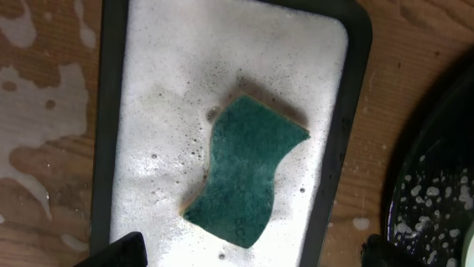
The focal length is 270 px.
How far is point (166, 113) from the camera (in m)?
0.222
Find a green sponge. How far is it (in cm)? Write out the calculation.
Location: (245, 168)
Edges: (211, 233), (271, 110)
Apparent size = √((271 − 211)² + (233 − 110)²) = 137 px
Physical size ≈ 11.4 cm
Depth = focal length × physical size / apparent size = 270 × 11.4 / 137 = 22.5 cm
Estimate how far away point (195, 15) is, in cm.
20.7
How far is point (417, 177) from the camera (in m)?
0.263
